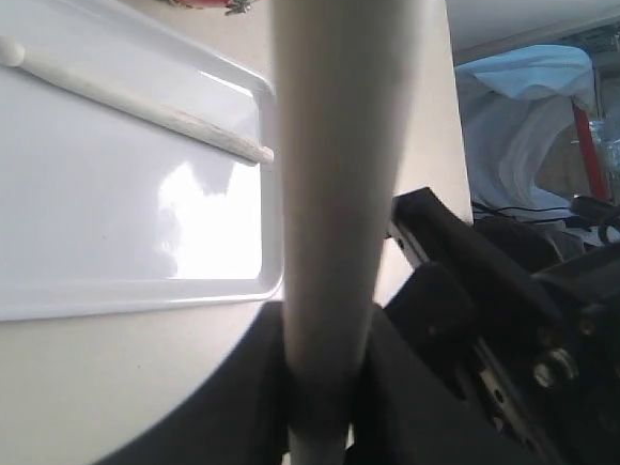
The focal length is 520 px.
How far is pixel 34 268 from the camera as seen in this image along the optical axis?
285mm

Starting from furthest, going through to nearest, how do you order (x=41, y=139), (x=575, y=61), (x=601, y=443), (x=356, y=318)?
(x=575, y=61)
(x=41, y=139)
(x=601, y=443)
(x=356, y=318)

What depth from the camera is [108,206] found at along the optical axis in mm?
325

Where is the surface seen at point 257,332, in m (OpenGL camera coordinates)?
(-0.010, -0.019, -0.100)

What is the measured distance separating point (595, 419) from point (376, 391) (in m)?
0.093

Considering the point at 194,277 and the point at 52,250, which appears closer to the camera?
the point at 52,250

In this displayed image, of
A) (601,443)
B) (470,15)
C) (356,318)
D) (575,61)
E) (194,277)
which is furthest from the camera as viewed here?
(575,61)

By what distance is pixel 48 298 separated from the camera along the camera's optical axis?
28.7 centimetres

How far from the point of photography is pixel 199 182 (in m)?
0.389

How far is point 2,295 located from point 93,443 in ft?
0.323

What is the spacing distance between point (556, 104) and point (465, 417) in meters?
1.728

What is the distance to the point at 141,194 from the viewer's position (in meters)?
0.346

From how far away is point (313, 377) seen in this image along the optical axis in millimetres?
87

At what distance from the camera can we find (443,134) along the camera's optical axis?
2.782 ft

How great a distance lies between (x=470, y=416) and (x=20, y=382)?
10.49 inches

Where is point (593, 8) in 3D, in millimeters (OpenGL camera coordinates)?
(655, 518, -1184)

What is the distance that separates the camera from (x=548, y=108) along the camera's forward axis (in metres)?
1.596

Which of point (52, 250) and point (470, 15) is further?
point (470, 15)

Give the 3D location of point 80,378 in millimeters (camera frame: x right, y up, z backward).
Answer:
(-127, -81, -303)

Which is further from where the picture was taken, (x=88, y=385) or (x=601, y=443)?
(x=88, y=385)

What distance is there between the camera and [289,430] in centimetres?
10.2

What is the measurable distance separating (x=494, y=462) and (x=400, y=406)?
1.6 cm

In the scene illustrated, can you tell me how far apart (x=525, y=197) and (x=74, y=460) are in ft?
6.208
